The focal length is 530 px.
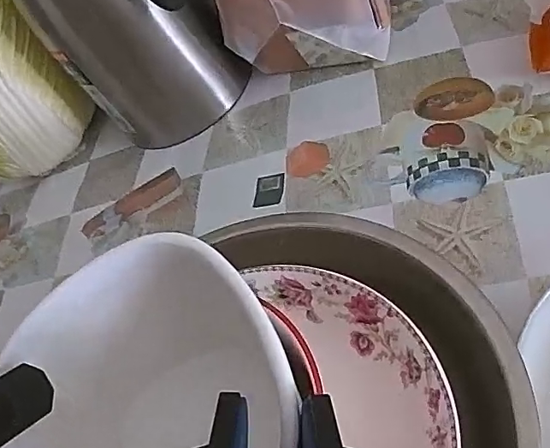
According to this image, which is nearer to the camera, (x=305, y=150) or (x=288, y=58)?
(x=305, y=150)

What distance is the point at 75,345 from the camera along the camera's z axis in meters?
0.174

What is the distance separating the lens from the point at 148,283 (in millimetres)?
169

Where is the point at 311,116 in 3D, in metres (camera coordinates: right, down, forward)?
(0.026, -0.076, 0.370)

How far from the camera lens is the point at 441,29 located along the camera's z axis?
369mm

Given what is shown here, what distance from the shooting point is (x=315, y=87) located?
1.269 feet

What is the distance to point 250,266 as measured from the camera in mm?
256

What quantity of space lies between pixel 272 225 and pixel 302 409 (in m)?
0.150

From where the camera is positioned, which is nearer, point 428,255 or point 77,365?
point 77,365

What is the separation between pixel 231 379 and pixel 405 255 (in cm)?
9.2

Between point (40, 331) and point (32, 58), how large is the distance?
0.312 m

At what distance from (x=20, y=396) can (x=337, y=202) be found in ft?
0.722

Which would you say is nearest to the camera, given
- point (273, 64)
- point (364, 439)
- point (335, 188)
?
point (364, 439)

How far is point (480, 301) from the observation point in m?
0.188

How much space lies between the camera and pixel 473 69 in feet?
1.093

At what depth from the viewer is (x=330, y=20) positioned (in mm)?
341

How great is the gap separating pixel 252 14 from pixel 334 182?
13.1 centimetres

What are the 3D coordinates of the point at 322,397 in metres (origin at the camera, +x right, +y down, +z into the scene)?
(0.011, 0.038, 0.112)

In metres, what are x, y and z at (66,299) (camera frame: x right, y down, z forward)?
(-0.072, 0.025, 0.170)

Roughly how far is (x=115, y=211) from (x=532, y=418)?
343 millimetres

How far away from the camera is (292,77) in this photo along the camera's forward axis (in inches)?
16.09

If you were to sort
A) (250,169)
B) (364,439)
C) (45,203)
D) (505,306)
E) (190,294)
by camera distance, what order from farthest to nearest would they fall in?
1. (45,203)
2. (250,169)
3. (505,306)
4. (364,439)
5. (190,294)

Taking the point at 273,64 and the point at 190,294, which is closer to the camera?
the point at 190,294
